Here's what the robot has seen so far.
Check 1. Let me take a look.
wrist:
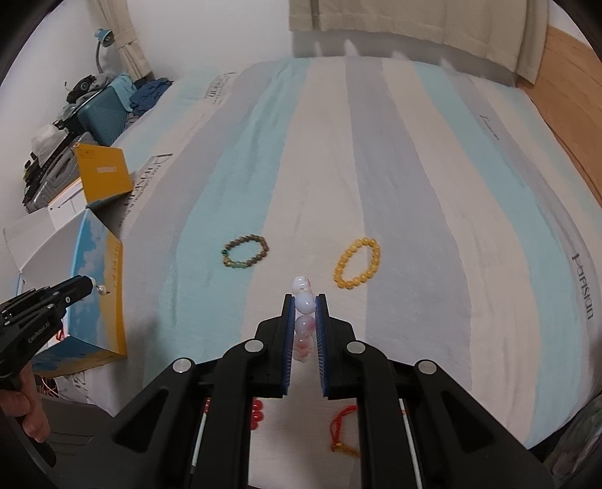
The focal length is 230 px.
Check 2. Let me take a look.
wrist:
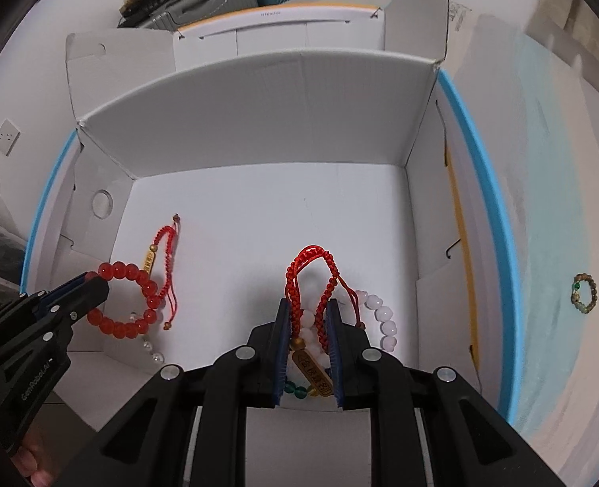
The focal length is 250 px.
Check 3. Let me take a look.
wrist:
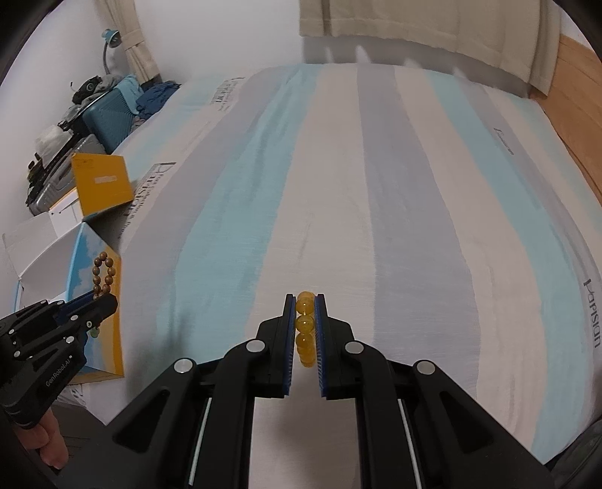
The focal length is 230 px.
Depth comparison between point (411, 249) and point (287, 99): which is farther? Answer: I think point (287, 99).
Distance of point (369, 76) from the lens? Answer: Maybe 26.8 inches.
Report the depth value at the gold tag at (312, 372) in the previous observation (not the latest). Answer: Around 6.0 inches.
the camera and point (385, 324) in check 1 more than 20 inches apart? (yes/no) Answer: No
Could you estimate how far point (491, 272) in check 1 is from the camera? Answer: 10.5 inches or so.
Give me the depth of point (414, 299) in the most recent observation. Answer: Roughly 10.3 inches.
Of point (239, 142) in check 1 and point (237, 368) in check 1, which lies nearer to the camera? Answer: Point (237, 368) in check 1 is closest.
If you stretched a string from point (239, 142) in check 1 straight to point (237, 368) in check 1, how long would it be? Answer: Approximately 21.2 inches.
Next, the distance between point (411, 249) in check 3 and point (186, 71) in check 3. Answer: Straight line: 52.8 inches.
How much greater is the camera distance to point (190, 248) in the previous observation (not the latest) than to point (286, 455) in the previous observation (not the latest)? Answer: 2.5 inches behind.
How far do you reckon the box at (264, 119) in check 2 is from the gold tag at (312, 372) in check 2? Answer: Looks like 7.7 inches.
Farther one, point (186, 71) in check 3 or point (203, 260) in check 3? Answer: The more distant is point (186, 71) in check 3.
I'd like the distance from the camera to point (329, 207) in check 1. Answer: It's roughly 14.0 inches from the lens.
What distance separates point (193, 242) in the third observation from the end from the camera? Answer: About 13.4 inches.
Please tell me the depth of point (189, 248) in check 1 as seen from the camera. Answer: I'd estimate 13.1 inches.
